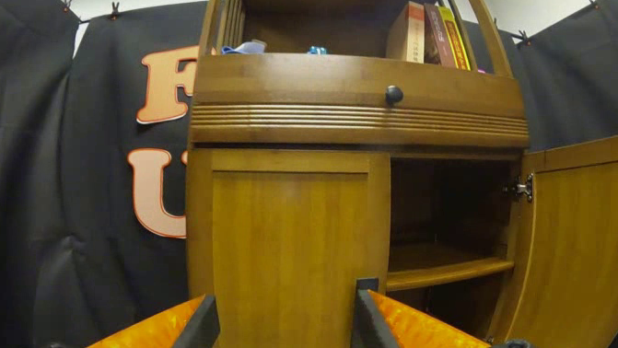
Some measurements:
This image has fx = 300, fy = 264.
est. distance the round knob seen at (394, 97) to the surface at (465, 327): 25.6 inches.
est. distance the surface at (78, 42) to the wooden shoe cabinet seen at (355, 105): 50.9 inches.
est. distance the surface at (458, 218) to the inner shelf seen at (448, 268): 9.4 inches.
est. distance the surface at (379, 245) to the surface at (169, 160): 30.9 inches.
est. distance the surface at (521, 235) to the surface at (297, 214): 16.7 inches.
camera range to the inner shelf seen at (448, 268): 19.0 inches.
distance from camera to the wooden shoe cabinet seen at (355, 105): 16.4 inches.
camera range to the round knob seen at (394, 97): 16.1 inches.
